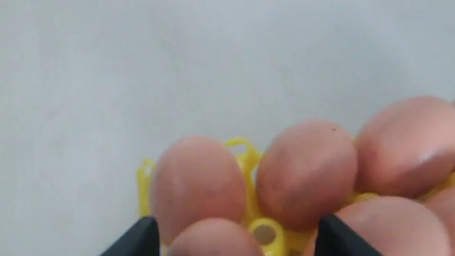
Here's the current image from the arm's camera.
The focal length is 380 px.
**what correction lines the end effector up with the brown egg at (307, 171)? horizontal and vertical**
0.028 m right and 0.005 m up, then it's aligned.

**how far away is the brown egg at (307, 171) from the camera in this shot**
About 0.159 m from the camera.

